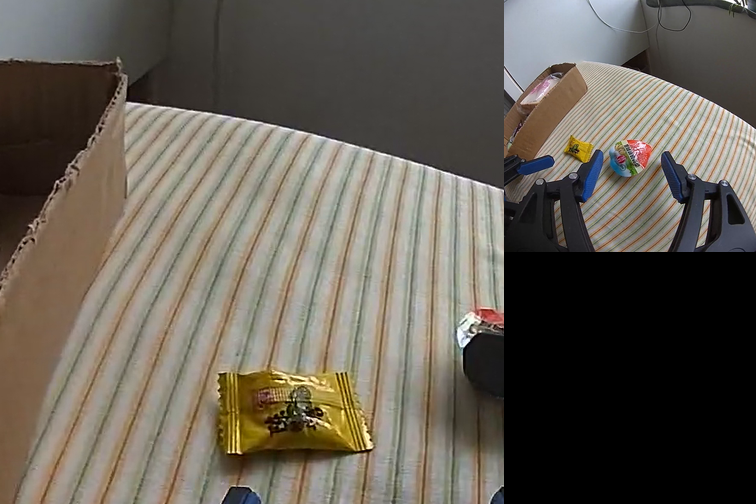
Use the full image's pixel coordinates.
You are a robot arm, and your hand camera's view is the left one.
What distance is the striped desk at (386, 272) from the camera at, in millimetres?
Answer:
210 millimeters
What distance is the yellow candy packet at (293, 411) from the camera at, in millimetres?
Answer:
149 millimeters
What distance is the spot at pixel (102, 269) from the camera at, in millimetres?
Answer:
202 millimeters
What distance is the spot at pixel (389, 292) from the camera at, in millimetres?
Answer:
202 millimeters
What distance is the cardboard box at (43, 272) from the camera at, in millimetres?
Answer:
133 millimeters
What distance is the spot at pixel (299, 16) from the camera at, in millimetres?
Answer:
597 millimeters
